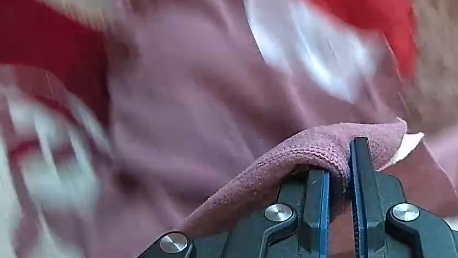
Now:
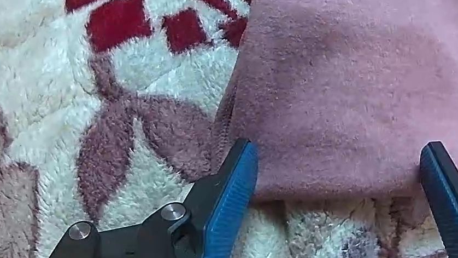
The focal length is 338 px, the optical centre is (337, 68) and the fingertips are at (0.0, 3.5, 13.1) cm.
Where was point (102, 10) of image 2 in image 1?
[11, 131]
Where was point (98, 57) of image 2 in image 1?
[13, 172]
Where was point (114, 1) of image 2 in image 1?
[17, 124]
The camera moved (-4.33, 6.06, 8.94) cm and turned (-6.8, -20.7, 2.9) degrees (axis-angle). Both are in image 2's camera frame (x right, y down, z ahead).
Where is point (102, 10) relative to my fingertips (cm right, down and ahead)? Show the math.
In image 1: (11, 131)
Lens distortion: too large to triangulate
Depth ~ 12.5 cm
Right of the camera ~ -10.7 cm
Down from the camera ~ -2.6 cm
Offset = (right, down, depth) - fingertips = (-10.7, -2.6, 12.5) - (0.0, 3.5, 13.1) = (-10.7, -6.1, -0.6) cm
Between the fingers? no
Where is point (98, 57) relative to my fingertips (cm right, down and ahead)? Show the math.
In image 1: (13, 172)
Lens distortion: too large to triangulate
Depth ~ 11.5 cm
Right of the camera ~ -10.0 cm
Down from the camera ~ -0.5 cm
Offset = (right, down, depth) - fingertips = (-10.0, -0.5, 11.5) - (0.0, 3.5, 13.1) = (-10.0, -4.0, -1.6) cm
Between the fingers? no
